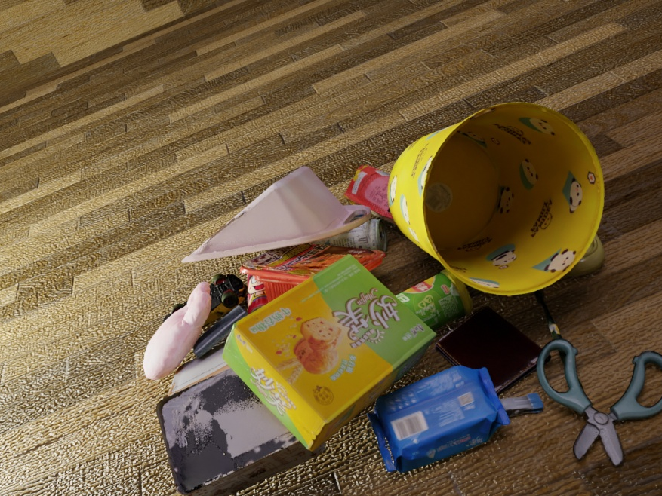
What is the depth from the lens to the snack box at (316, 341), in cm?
82.7
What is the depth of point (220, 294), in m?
1.115
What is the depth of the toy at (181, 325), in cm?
103.6
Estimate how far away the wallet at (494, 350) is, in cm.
89.6
